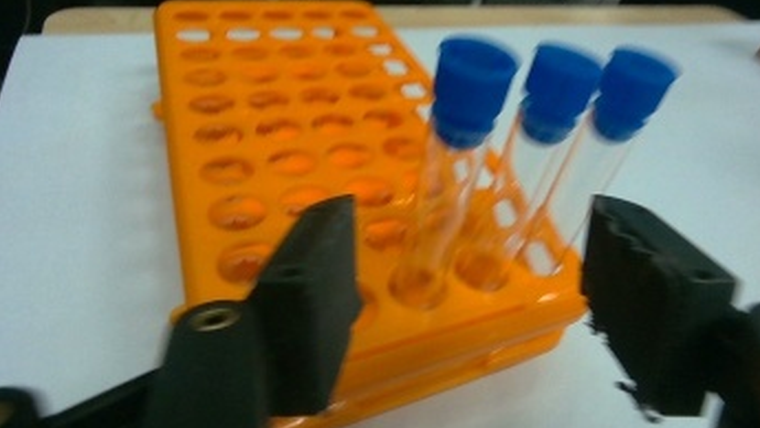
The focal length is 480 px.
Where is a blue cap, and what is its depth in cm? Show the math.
Location: (476, 67)
Edge pixels: (446, 141), (485, 41)
Apparent span = √((485 - 446)² + (141 - 41)²) = 107 px
Actual span ≈ 2.2 cm
Distance from the camera = focal length × actual span / apparent span = 480 × 2.2 / 107 = 9.9 cm
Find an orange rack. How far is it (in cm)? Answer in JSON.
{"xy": [296, 84], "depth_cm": 22.0}
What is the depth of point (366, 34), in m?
0.277
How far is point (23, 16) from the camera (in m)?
1.083
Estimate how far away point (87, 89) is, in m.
0.274
